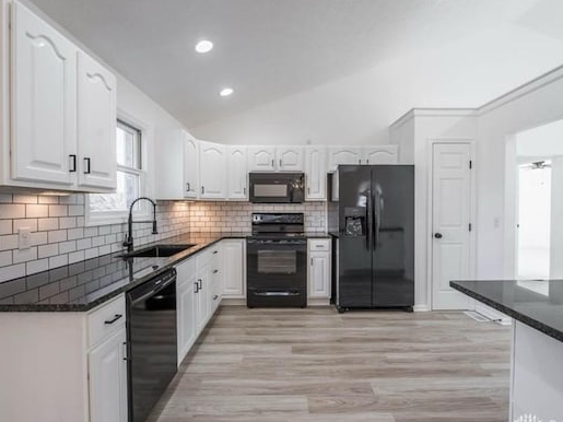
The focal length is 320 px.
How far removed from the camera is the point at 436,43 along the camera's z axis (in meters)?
1.66

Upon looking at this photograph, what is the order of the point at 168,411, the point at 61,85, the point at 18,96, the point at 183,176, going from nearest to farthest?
the point at 18,96, the point at 61,85, the point at 168,411, the point at 183,176

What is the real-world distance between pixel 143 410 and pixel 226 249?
2.26 m

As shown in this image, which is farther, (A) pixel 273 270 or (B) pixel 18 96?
(A) pixel 273 270

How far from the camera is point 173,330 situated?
1.95 meters

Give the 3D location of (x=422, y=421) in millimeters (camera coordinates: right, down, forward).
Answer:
(749, 1117, 1676)

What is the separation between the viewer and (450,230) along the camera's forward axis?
3491 mm

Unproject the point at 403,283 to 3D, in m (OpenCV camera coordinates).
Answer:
(1.34, 0.80, 3.46)

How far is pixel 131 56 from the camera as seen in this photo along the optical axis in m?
2.14

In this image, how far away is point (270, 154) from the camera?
13.0ft

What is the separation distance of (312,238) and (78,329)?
110 inches

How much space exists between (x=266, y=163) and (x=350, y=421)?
9.53ft

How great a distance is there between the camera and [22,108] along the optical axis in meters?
1.12

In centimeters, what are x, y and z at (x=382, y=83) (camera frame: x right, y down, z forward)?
(135, -171, 423)

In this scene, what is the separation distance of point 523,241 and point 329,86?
5.55 meters

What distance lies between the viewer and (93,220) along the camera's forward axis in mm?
2103

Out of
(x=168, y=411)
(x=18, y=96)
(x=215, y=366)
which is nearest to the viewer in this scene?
(x=18, y=96)

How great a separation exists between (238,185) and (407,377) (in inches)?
107

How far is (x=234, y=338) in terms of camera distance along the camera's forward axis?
2809mm

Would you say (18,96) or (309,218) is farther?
(309,218)

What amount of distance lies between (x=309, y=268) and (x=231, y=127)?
2.17 metres

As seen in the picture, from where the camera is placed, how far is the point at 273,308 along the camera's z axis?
3.64 m

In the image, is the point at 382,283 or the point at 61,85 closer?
the point at 61,85
